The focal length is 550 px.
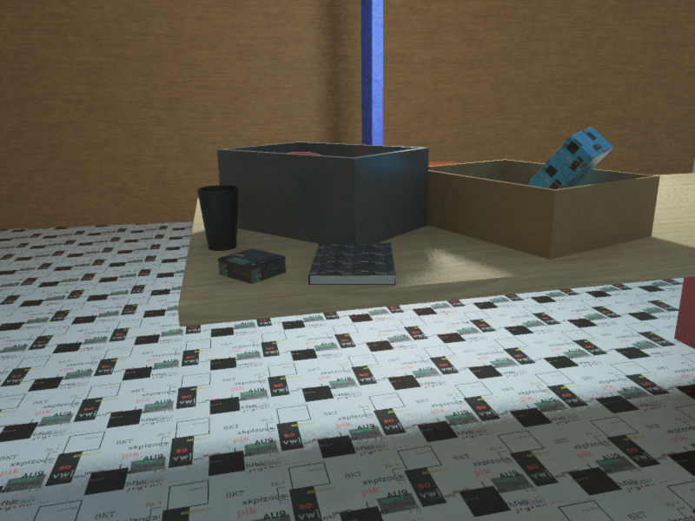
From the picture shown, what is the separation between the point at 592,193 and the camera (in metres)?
0.98

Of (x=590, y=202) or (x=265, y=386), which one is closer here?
(x=590, y=202)

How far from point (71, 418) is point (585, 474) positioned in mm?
1479

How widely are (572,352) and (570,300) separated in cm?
60.2

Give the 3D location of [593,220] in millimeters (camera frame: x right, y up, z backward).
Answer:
(443, 73, -995)

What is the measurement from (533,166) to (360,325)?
4.019 ft

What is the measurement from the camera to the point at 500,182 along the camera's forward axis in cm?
102.6

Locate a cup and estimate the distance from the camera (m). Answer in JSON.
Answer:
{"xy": [220, 215], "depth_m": 1.019}

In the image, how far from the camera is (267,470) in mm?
1444

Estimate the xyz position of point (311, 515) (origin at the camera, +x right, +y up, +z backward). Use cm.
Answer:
(-8.4, -59.2, -128.5)

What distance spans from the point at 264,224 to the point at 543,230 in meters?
0.56

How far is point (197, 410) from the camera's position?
1730mm

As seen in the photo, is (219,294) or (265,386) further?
(265,386)

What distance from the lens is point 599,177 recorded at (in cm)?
117.2

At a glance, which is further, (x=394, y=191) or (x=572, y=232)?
(x=394, y=191)

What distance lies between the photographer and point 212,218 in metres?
1.02

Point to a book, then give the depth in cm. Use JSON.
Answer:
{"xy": [353, 264], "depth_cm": 89.0}

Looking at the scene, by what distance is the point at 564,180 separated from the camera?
1.09m

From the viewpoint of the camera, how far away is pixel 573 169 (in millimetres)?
1072

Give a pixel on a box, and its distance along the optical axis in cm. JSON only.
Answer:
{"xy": [572, 161], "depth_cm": 106.7}
